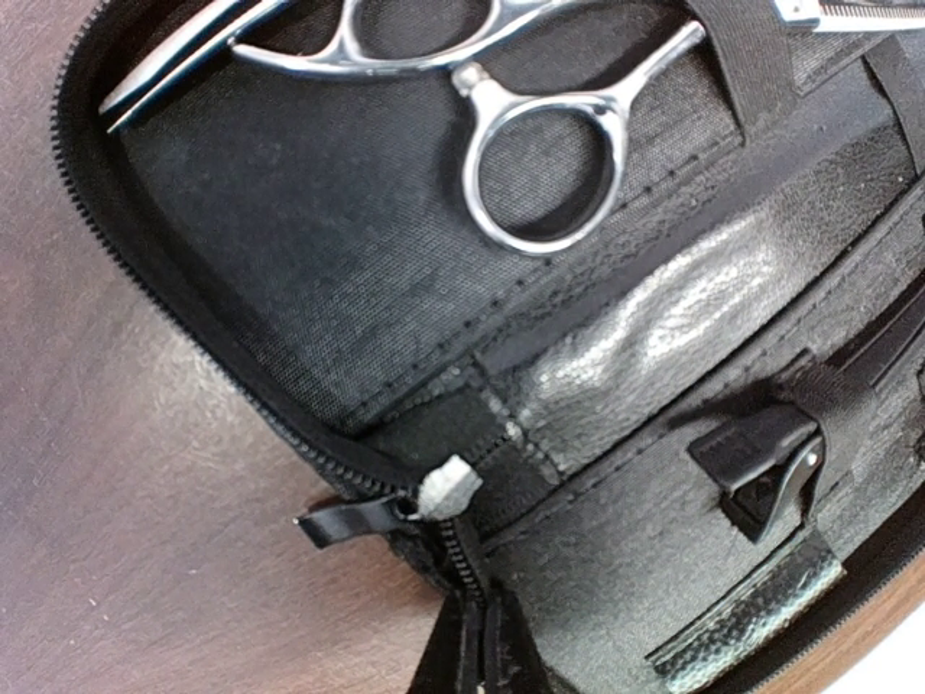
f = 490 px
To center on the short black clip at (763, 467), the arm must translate right.
